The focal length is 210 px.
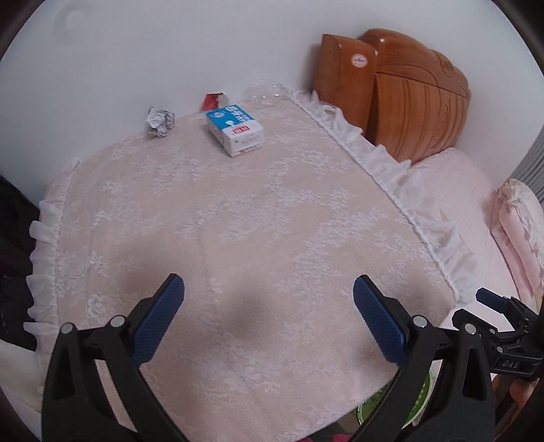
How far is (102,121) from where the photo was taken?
0.995 ft

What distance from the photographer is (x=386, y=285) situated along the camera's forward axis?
8.75 inches

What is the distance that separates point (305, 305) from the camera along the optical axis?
0.696 feet

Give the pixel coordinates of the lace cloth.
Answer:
[391,170]

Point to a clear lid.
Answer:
(263, 92)

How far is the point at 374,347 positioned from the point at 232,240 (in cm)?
21.5

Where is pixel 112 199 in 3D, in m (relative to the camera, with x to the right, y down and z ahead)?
(-0.261, -0.038, 0.280)

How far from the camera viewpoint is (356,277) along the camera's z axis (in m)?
0.23

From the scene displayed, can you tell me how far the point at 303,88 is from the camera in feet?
1.58

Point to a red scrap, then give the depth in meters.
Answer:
(213, 99), 0.385 meters

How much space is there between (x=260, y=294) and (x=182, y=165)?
9.58 inches

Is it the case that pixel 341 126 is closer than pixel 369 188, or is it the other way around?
pixel 369 188

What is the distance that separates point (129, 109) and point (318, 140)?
0.40 meters

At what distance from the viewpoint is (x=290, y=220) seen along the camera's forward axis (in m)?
0.27

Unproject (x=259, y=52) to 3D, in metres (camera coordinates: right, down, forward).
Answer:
(-0.019, -0.379, 0.358)

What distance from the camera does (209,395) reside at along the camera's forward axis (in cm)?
15.3

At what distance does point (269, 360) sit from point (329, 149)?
0.35 metres

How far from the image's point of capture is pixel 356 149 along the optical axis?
359mm

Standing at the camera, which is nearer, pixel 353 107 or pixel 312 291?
pixel 312 291

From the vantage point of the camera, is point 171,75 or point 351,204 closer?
point 351,204
